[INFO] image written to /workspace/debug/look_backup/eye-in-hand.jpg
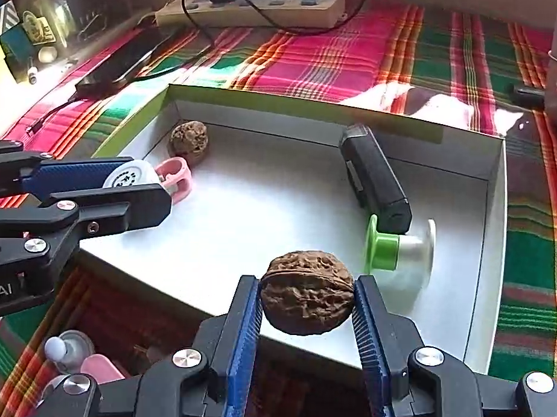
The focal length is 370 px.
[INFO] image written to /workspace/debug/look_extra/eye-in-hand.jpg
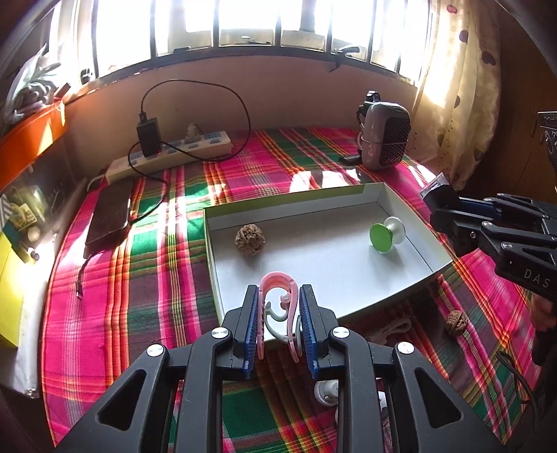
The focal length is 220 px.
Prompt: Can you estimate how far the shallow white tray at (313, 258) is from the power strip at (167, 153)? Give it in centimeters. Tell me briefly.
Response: That's roughly 31.9cm.

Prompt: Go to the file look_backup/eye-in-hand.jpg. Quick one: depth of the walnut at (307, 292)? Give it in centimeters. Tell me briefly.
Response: It's 10.8cm away.

